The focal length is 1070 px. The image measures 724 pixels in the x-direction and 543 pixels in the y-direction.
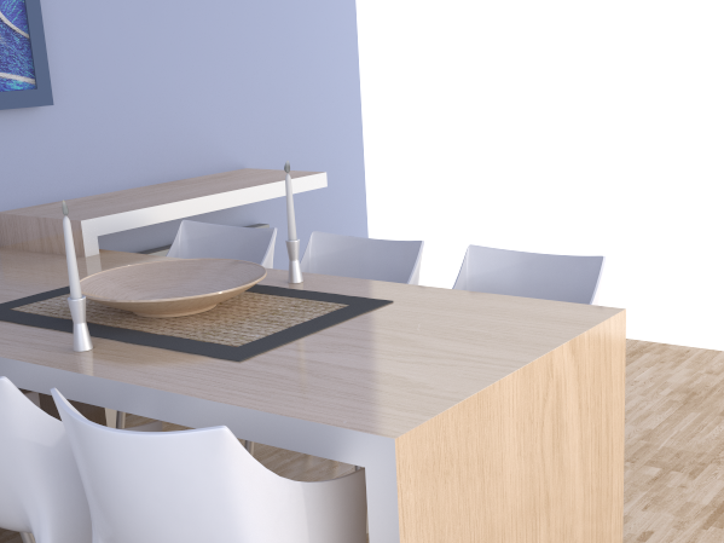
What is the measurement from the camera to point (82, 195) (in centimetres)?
420

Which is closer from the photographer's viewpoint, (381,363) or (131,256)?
(381,363)

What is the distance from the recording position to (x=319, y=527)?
1.95 m

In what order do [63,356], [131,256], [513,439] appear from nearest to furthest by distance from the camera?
1. [513,439]
2. [63,356]
3. [131,256]

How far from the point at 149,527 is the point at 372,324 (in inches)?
35.0

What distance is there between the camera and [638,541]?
293cm

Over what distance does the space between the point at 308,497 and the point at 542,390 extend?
63 centimetres

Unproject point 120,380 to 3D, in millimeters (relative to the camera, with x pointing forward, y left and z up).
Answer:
(2275, 505, -229)

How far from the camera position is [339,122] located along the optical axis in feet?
17.8

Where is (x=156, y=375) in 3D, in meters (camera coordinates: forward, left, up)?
(2.29, 0.43, -0.22)

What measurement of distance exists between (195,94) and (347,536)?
9.69ft

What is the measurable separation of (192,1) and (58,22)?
2.26 ft

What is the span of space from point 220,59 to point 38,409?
9.30 ft

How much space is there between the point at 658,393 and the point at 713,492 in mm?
945

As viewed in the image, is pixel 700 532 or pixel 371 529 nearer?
pixel 371 529

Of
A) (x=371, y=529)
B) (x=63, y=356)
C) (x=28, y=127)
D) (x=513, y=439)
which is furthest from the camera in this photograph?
(x=28, y=127)

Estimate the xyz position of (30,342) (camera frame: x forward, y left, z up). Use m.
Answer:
(2.61, 0.79, -0.17)

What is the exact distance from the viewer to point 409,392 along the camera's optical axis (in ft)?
6.86

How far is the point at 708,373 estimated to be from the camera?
14.2ft

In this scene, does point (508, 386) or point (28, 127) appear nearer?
point (508, 386)

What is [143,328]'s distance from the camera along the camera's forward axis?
2.68m

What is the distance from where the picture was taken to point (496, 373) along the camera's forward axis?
218 centimetres

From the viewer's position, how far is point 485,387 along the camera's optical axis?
209cm
